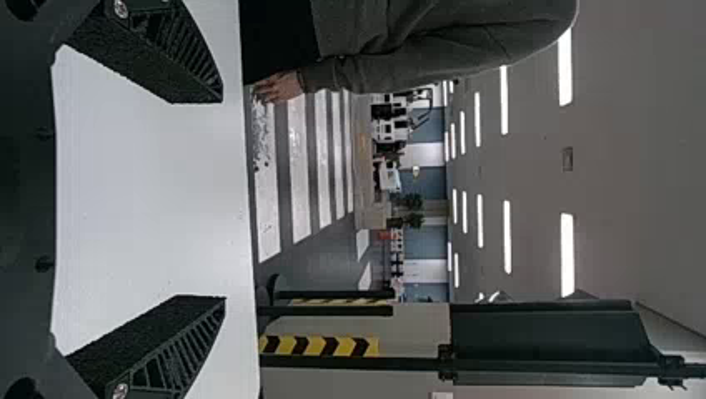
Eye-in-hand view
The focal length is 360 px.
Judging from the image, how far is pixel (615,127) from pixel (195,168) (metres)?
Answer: 3.42
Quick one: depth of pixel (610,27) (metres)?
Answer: 2.96
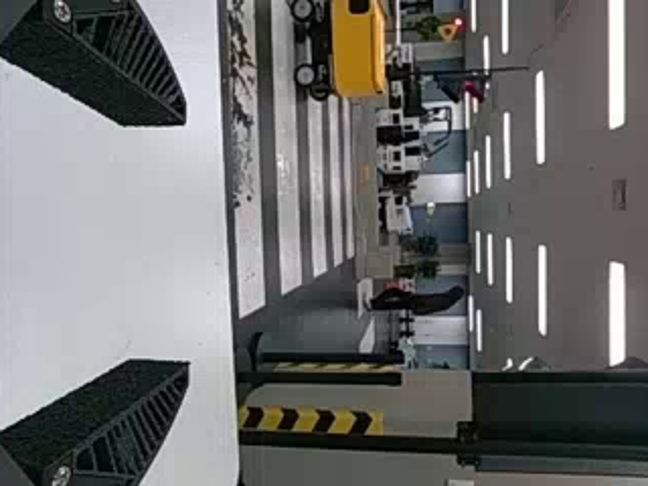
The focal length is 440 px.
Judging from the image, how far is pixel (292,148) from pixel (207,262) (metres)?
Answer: 3.05
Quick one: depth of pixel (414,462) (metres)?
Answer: 2.13
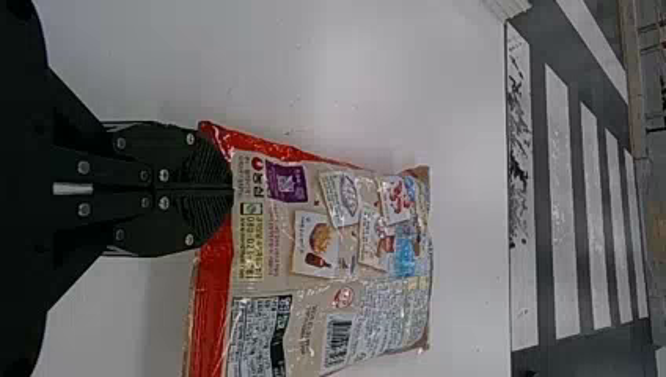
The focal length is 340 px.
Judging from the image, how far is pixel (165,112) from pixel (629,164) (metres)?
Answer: 6.10
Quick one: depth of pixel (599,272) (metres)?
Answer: 3.32
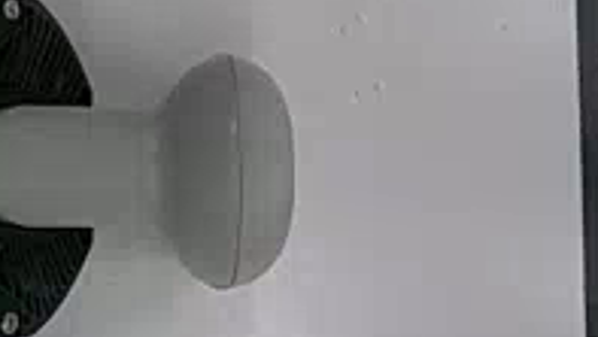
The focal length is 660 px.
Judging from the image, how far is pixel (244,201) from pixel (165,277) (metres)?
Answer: 0.08
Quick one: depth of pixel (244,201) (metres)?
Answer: 0.18
